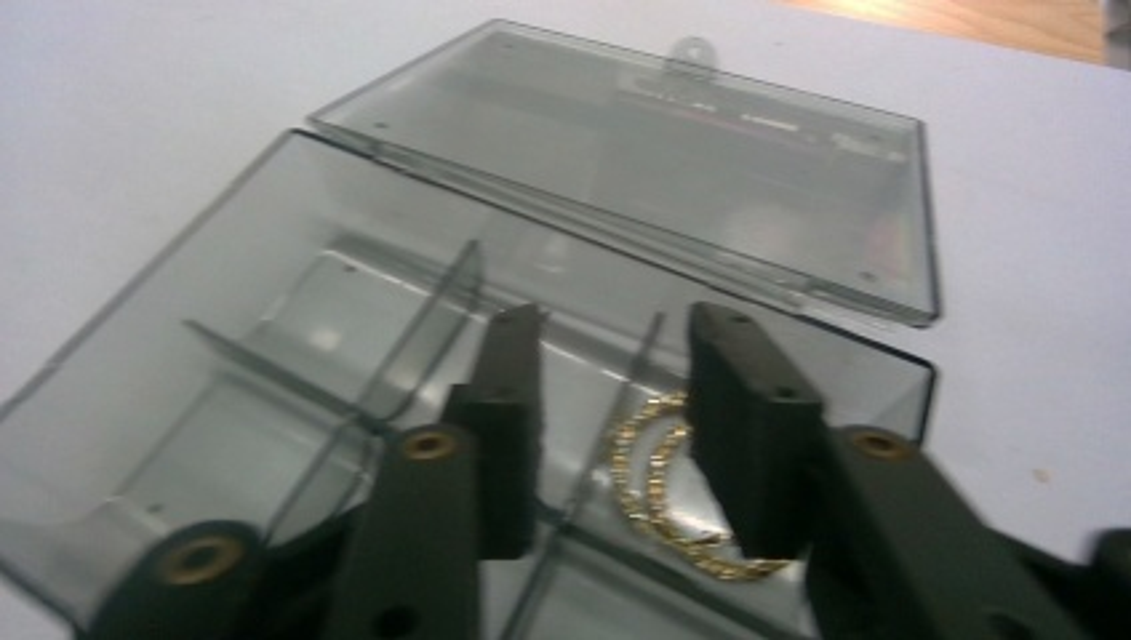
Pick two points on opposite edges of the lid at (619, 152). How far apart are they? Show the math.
Actual span ≈ 22.8 cm
Endpoints: (362, 88), (931, 230)
Span in the image = √((931 - 362)² + (230 - 88)²) = 586 px
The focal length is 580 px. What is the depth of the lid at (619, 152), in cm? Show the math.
Distance from the camera = focal length × actual span / span in the image = 580 × 22.8 / 586 = 22.6 cm
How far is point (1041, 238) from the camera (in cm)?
19.6
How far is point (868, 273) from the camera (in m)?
0.187
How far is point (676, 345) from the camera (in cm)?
17.7
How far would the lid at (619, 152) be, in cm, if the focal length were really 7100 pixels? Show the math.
Distance from the camera = focal length × actual span / span in the image = 7100 × 22.8 / 586 = 276.2 cm
